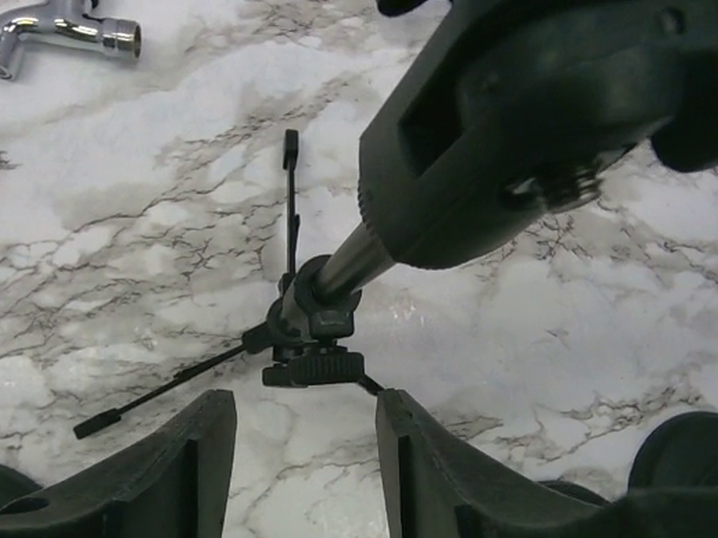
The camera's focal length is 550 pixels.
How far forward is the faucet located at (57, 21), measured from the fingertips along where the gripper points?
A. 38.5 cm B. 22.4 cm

B

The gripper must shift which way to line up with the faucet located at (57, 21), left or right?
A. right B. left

B

